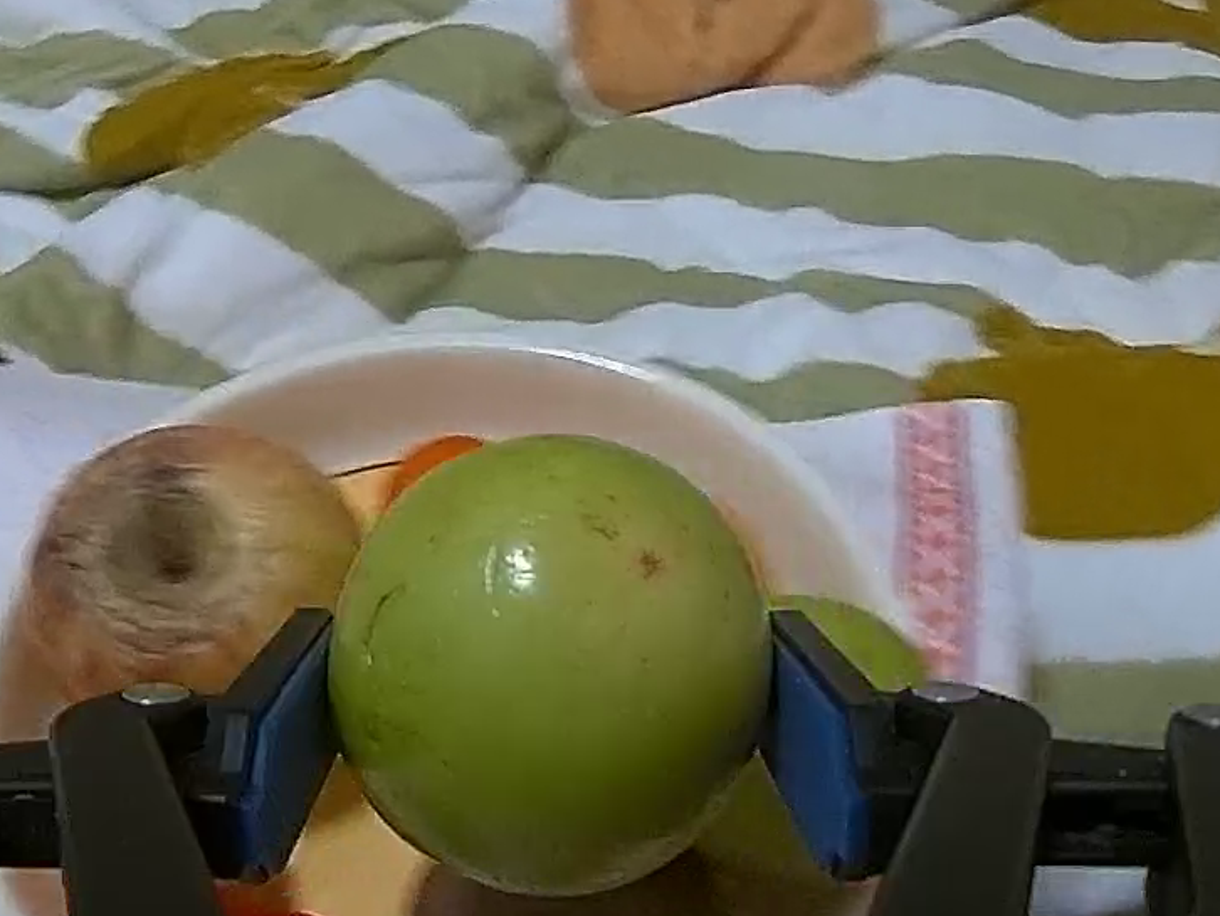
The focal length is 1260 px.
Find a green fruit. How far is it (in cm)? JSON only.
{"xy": [545, 673], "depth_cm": 11.2}
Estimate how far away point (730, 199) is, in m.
0.730
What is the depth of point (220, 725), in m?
0.104
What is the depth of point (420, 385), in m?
0.314
